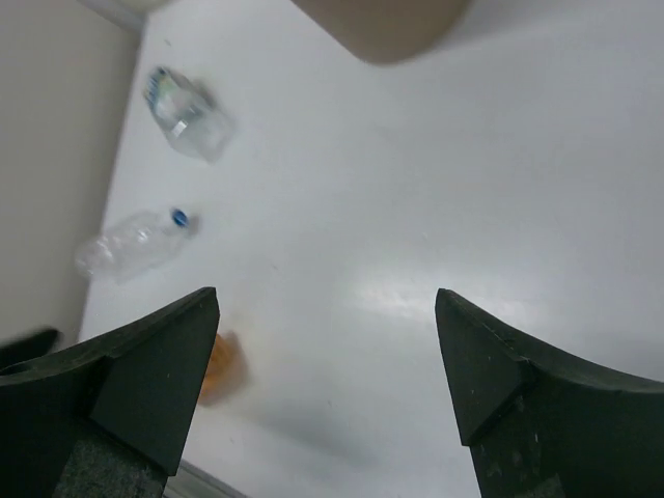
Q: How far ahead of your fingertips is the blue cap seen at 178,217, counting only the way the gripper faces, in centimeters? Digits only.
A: 28.9
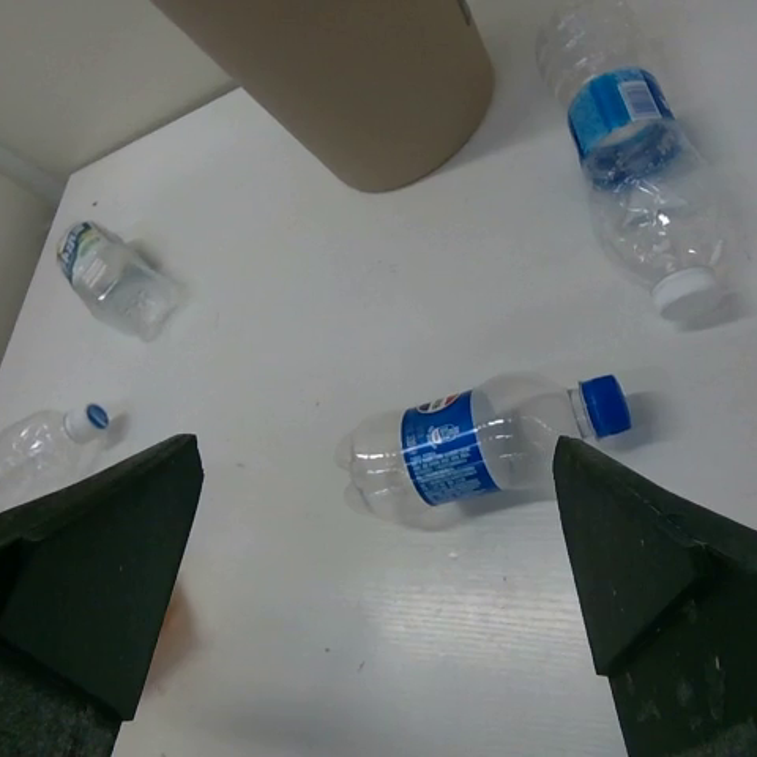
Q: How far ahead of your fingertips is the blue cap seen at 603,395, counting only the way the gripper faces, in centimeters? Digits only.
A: 10.8
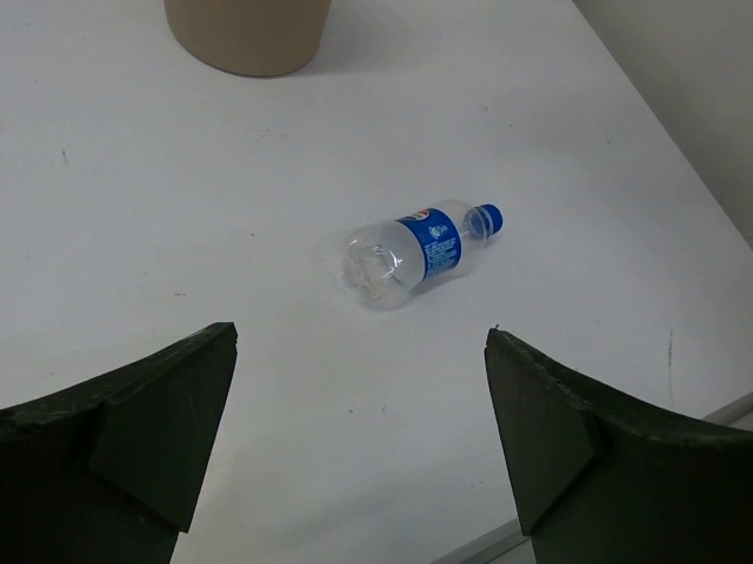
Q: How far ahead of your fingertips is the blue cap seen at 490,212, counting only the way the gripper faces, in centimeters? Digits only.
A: 24.5
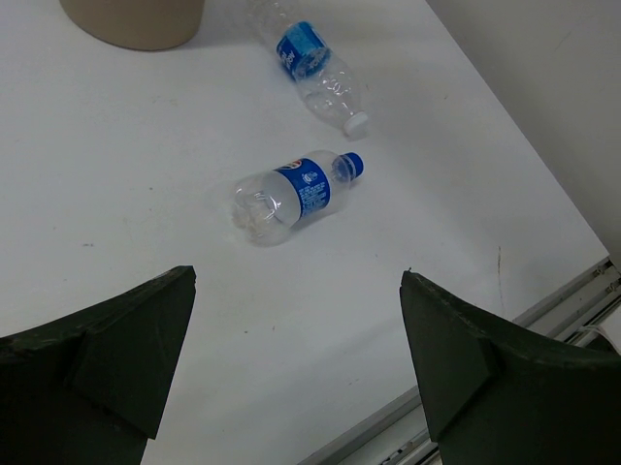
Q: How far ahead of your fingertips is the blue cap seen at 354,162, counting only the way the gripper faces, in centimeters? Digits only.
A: 25.6
